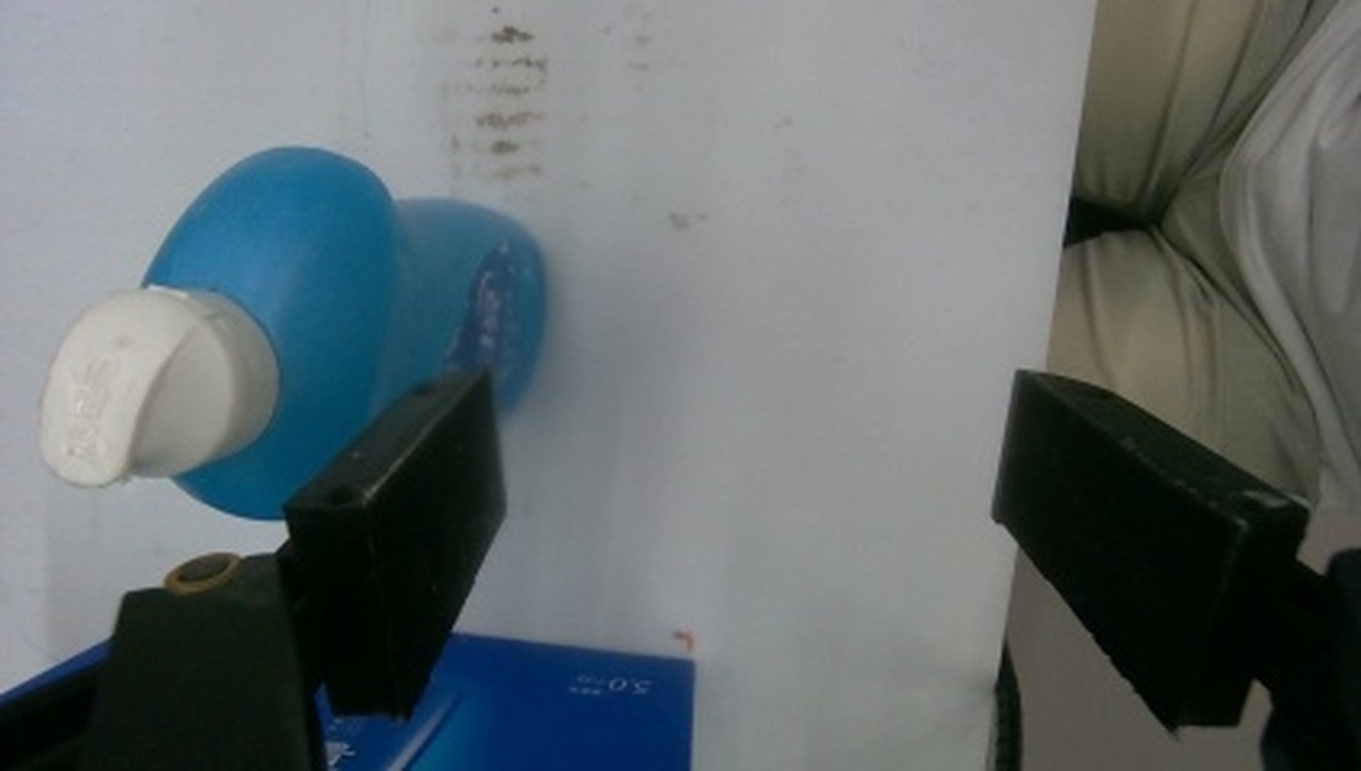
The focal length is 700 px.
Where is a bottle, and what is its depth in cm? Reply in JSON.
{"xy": [329, 293], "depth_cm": 14.2}
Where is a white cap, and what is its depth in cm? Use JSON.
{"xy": [162, 380], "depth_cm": 11.4}
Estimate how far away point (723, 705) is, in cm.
32.2
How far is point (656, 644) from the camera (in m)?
0.319
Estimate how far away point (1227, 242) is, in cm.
38.7
